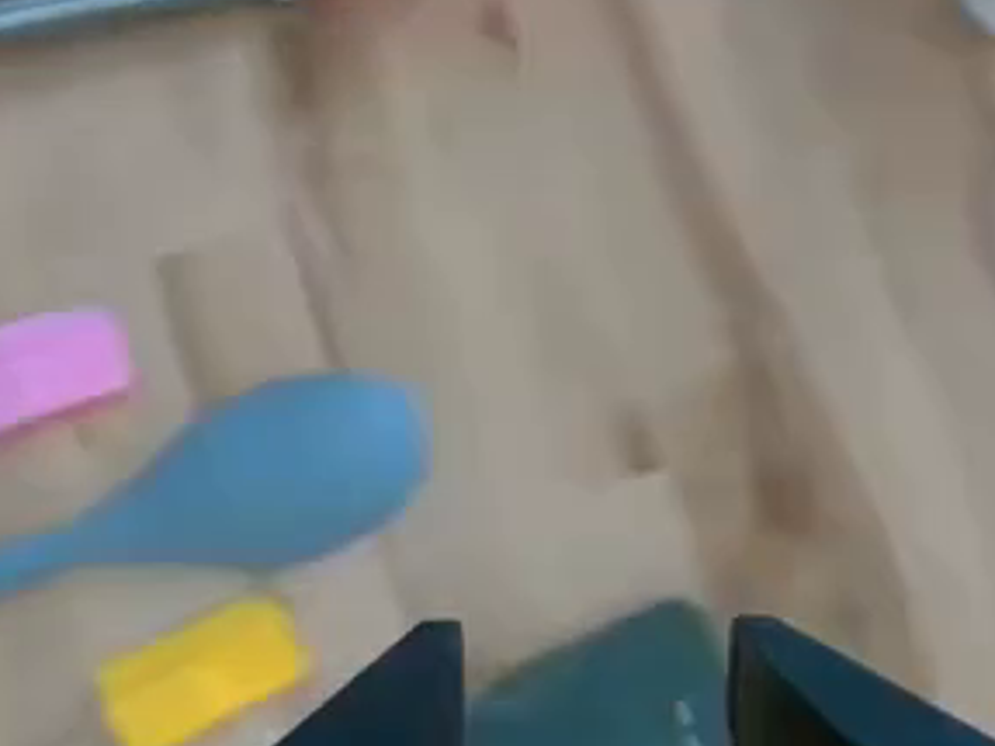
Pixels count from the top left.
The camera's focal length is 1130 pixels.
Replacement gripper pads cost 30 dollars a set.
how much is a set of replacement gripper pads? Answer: A set costs 30 dollars.
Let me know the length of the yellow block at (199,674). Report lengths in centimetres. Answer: Maybe 6.0 cm.
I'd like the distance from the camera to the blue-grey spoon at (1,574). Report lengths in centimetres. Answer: About 33.5 cm.
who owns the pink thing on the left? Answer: I can't tell who owns it from a photo.
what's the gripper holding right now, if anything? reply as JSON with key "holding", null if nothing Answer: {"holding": null}
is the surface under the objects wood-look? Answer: Yes, it looks like wood.
